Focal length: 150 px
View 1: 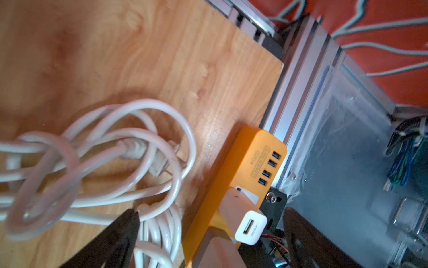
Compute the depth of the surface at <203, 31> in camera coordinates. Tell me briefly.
Around 15.3 centimeters.
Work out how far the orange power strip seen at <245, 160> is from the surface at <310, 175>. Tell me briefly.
Roughly 15.5 centimeters.
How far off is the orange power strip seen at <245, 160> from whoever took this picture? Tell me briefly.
That's 15.3 centimeters.
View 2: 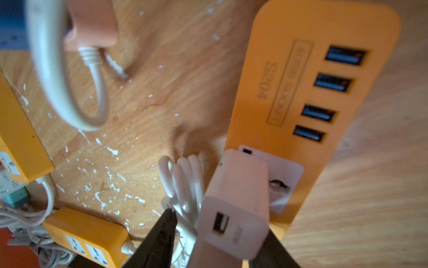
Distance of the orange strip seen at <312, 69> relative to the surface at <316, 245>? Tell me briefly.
Close to 13.3 centimeters.
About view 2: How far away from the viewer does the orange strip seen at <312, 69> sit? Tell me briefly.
About 6.3 centimeters from the camera.
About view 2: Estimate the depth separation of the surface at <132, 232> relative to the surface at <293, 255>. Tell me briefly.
8.5 centimeters farther.
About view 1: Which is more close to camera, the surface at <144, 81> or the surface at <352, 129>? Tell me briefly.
Going with the surface at <144, 81>.
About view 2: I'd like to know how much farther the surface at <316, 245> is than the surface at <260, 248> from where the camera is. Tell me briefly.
Something like 5.5 centimeters.
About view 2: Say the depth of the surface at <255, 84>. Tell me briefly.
7.0 centimeters or so.
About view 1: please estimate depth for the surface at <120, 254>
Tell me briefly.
About 8.1 centimeters.
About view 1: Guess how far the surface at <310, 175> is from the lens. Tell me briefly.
23.8 centimeters, roughly.
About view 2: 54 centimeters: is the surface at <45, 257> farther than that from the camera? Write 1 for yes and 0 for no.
0
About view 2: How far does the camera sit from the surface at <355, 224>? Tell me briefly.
Maybe 10.5 centimeters.
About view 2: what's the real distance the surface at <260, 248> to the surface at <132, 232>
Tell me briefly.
It's about 22.2 centimeters.
